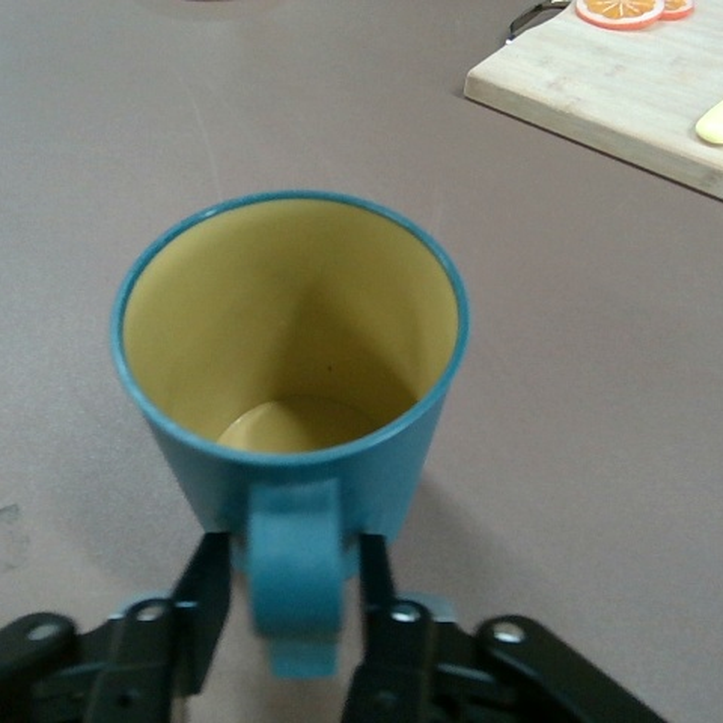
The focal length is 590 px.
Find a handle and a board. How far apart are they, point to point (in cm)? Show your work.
Handle: at (291, 558), depth ~ 10.7 cm
Board: at (627, 91), depth ~ 35.0 cm
Offset across the image ~ 27.5 cm
Depth offset = 35.0 - 10.7 = 24.3 cm
Total distance = sqrt(offset across the image**2 + depth offset**2) = sqrt(27.5**2 + 24.3**2) = 36.7 cm
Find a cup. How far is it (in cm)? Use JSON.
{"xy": [294, 330], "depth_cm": 18.9}
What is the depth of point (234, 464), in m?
0.111
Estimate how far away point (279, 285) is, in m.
0.171
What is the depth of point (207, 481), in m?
0.124
